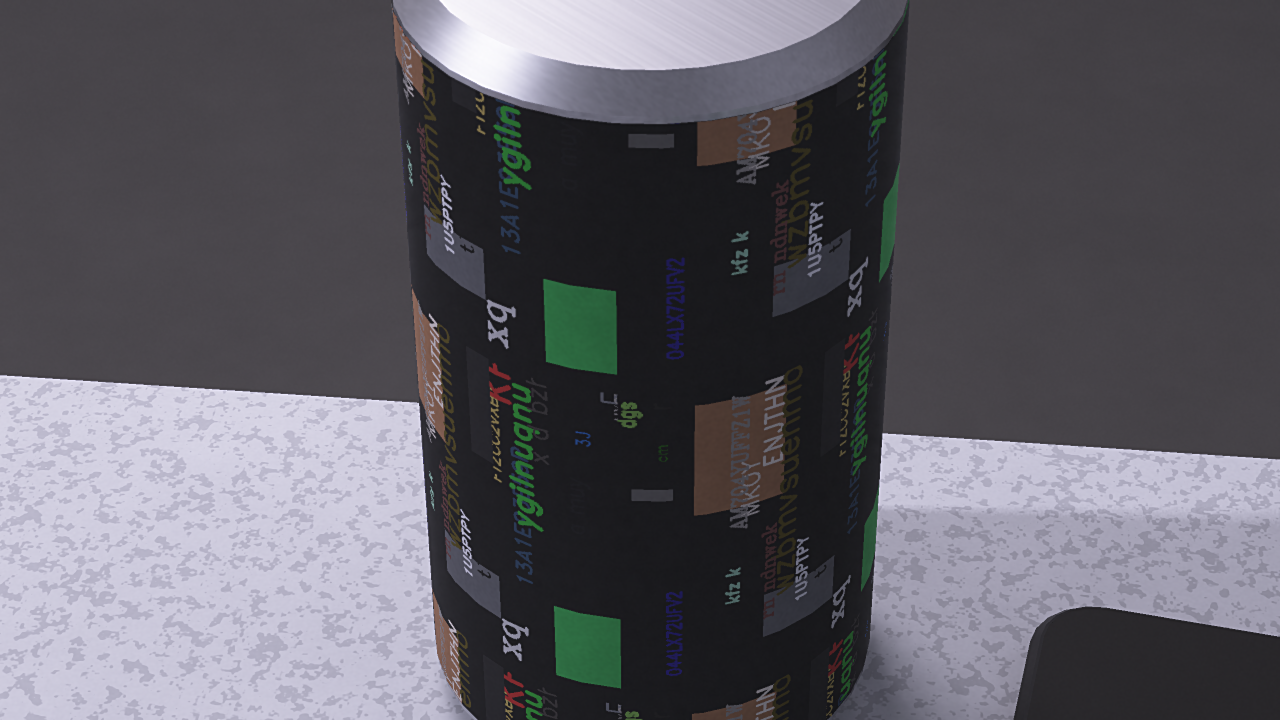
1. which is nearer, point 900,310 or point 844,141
point 844,141
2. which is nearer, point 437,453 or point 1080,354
point 437,453
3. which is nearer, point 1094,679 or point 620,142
point 620,142
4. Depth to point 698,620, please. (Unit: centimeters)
around 38.3cm
